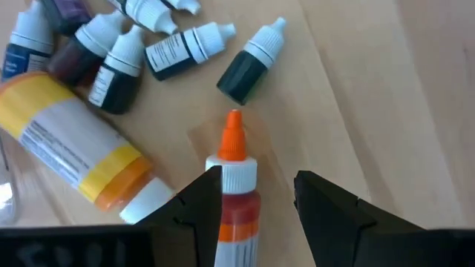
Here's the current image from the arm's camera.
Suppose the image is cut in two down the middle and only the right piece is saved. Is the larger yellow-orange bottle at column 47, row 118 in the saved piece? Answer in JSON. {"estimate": "no"}
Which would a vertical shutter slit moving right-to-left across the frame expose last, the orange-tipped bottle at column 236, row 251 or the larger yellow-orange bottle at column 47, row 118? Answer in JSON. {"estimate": "the larger yellow-orange bottle"}
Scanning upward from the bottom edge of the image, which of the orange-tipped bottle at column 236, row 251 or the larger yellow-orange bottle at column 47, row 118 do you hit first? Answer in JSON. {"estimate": "the orange-tipped bottle"}
